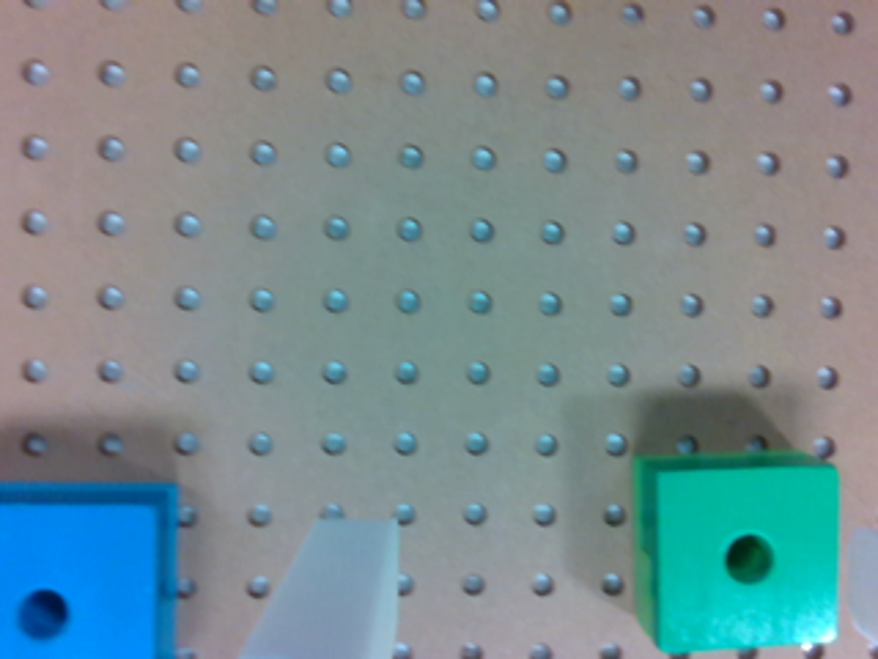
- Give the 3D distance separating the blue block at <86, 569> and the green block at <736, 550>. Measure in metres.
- 0.216 metres
